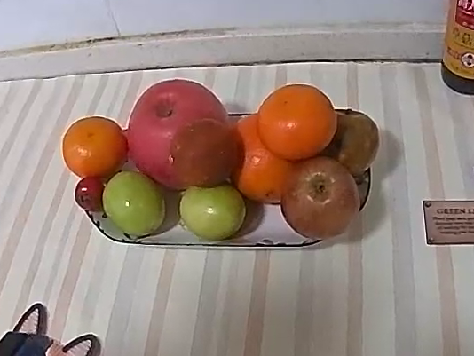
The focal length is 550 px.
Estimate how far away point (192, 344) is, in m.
0.436
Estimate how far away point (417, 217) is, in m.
0.493
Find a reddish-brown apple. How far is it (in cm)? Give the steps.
Location: (319, 198)
Opposite edges: (303, 236), (339, 162)
Apparent span = √((339 − 303)² + (236 − 162)²) = 82 px
Actual span ≈ 6.3 cm
Depth = focal length × actual span ÷ apparent span = 550 × 6.3 ÷ 82 = 42.3 cm
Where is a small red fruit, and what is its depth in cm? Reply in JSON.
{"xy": [89, 192], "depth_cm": 48.8}
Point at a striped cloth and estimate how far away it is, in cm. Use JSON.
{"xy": [319, 334], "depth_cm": 43.3}
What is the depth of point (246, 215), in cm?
50.2
